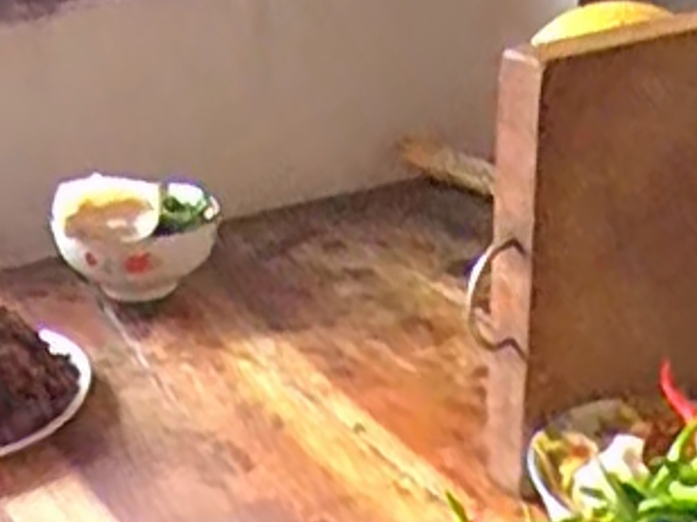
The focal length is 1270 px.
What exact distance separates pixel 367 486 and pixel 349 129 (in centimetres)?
87.5

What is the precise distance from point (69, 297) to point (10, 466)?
292 millimetres

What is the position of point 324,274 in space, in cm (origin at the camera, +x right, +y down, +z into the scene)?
(-2.2, 1.3, 118.0)

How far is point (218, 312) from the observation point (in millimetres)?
1090

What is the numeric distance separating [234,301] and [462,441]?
0.291 m

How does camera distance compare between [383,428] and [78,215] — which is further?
[78,215]

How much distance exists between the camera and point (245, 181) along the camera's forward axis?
164.1 centimetres

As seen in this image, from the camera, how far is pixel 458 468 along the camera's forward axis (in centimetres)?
87.1

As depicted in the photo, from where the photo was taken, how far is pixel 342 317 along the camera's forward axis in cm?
108.8

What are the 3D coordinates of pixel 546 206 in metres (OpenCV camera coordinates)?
(0.121, -0.033, 0.770)

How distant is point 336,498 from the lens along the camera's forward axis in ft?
2.714

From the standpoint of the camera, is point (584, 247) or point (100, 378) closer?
point (584, 247)

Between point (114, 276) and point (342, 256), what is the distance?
238mm

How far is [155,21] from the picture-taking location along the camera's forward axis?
1.359 metres

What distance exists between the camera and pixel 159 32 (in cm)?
137.6

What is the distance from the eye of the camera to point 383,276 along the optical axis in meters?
1.149

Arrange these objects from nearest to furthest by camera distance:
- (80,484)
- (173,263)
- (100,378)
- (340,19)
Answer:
(80,484) → (100,378) → (173,263) → (340,19)

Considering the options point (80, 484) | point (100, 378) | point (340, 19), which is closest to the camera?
point (80, 484)

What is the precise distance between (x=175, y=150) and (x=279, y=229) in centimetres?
33.0

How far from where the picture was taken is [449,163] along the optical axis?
1.397 meters

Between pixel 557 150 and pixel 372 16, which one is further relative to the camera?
pixel 372 16

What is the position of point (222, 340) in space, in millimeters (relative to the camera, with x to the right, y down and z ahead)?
(-103, 65, 1041)

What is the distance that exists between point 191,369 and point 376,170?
0.769 m
